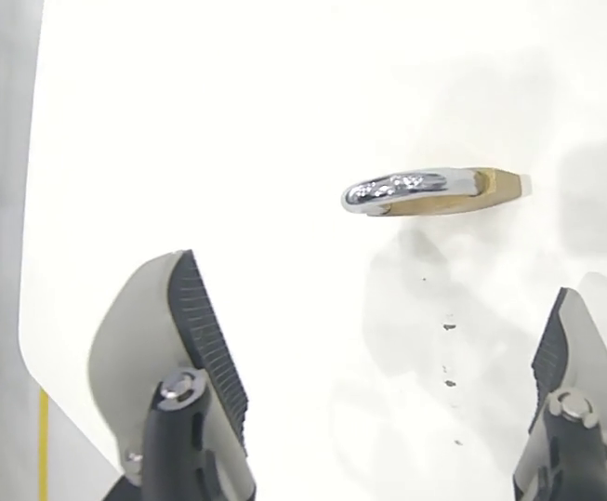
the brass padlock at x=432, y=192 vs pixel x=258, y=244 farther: pixel x=258, y=244
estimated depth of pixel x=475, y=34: 6.0 in
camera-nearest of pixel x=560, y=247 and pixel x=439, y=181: pixel x=439, y=181
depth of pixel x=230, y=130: 9.1 in
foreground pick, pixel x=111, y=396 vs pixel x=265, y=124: pixel x=111, y=396
